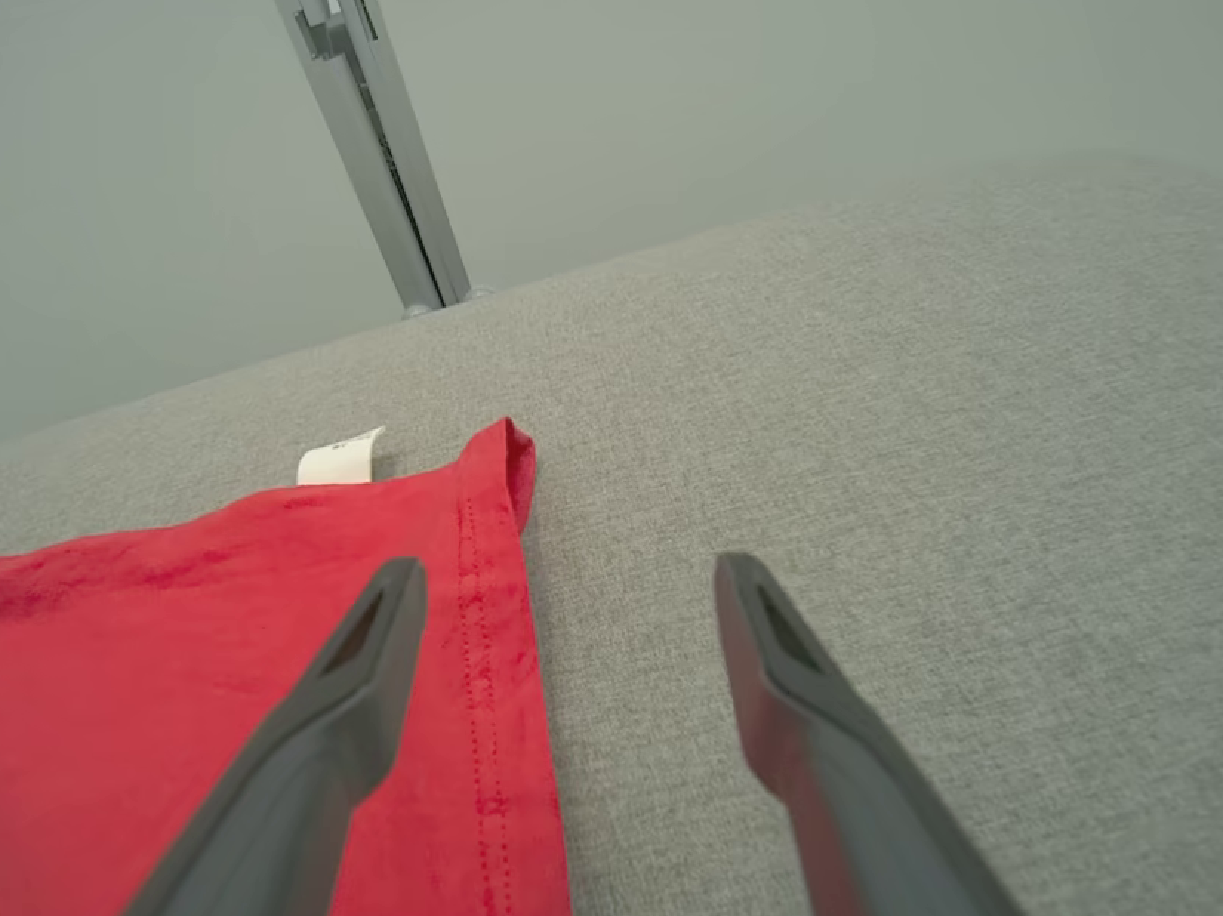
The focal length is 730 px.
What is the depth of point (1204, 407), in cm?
20.7
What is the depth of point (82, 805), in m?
0.191
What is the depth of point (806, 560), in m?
0.199
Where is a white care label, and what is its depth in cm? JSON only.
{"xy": [336, 463], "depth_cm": 26.5}
